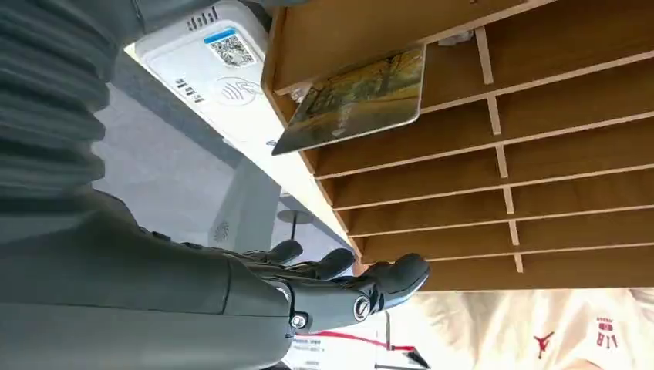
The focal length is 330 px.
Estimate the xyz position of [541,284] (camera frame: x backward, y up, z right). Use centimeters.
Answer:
(-21.4, -6.3, 13.8)

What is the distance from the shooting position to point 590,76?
0.15 meters

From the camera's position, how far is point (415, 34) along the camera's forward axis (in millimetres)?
139

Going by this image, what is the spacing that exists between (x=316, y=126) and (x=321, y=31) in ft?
0.24

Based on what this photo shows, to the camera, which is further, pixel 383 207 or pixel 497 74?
pixel 383 207

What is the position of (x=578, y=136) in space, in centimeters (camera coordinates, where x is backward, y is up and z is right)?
(-16.8, 2.6, 12.8)

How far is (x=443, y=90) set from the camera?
0.15 meters

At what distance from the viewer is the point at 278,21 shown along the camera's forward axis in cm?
19.1

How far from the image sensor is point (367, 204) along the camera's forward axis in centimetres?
20.6

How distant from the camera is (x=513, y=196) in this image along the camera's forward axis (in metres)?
0.19

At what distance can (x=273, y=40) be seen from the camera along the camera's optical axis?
18.2 centimetres

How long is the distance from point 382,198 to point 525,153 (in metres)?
0.08

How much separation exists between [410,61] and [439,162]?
81 mm

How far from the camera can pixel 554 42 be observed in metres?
0.14

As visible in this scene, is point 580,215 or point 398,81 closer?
point 398,81

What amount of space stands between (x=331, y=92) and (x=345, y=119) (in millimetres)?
29

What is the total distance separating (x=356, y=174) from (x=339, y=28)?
0.09 meters

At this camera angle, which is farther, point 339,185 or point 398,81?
point 339,185

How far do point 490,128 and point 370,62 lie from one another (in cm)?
6.8

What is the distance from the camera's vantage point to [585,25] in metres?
0.14

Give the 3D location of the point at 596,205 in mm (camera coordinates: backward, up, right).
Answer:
(-173, -9, 141)
